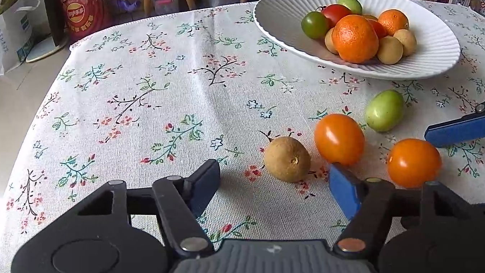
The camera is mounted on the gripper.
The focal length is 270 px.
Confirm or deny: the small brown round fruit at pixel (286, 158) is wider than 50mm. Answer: No
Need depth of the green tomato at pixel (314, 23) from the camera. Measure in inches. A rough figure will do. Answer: 9
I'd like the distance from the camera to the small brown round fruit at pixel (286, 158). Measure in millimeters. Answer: 144
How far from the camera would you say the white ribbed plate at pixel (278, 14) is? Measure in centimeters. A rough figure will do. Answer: 26
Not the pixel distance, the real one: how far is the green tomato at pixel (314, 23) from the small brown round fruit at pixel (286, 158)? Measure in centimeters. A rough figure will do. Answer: 15
